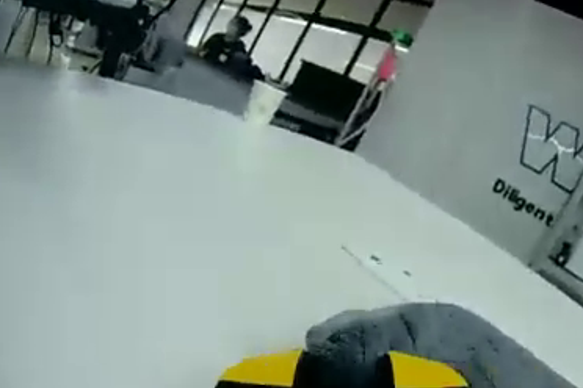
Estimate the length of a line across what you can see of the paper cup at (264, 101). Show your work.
True size ≈ 7.5 cm
Endpoints: (258, 123), (270, 85)
Apparent size = √((270 - 258)² + (123 - 85)²) = 40 px
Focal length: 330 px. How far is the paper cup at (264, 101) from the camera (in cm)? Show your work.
Distance = focal length · true size / apparent size = 330 · 7.5 / 40 = 61.9 cm
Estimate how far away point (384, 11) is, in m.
3.472
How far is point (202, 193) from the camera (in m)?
0.253
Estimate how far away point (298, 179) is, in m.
0.429
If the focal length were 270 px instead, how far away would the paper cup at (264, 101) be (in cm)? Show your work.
Distance = focal length · true size / apparent size = 270 · 7.5 / 40 = 50.6 cm
